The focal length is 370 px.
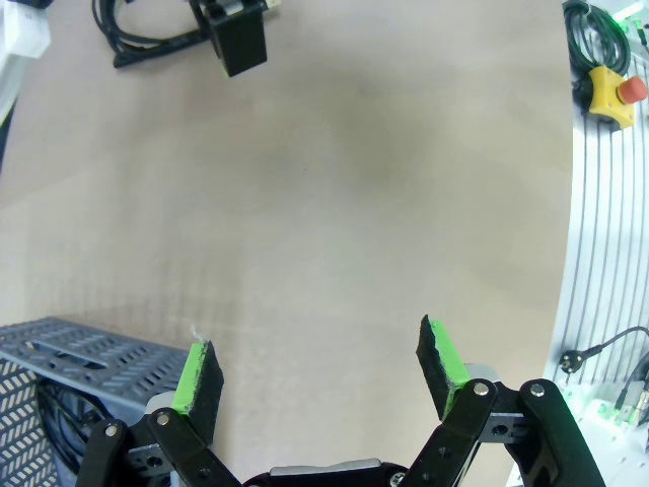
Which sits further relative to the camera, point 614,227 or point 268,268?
point 614,227

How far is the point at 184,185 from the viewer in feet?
0.962

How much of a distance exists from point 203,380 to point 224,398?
0.211 meters

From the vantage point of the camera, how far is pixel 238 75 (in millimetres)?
290

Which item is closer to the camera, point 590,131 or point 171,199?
point 171,199

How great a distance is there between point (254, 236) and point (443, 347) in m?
0.207

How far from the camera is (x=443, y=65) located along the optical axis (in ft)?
0.962

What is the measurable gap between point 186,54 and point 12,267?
0.943ft

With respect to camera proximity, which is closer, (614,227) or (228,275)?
(228,275)

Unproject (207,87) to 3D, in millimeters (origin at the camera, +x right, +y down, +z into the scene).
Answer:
(-103, -141, 290)

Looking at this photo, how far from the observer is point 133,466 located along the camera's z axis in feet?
0.268

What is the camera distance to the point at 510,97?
295mm

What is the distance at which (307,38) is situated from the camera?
290 mm

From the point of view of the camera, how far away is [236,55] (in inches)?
7.48

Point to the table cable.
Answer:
[143, 43]

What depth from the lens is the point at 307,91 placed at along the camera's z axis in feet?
0.958

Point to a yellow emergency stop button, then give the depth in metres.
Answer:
[608, 90], 0.385 metres

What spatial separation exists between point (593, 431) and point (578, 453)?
522 millimetres

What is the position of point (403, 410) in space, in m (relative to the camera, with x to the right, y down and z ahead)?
(0.069, 0.145, 0.303)
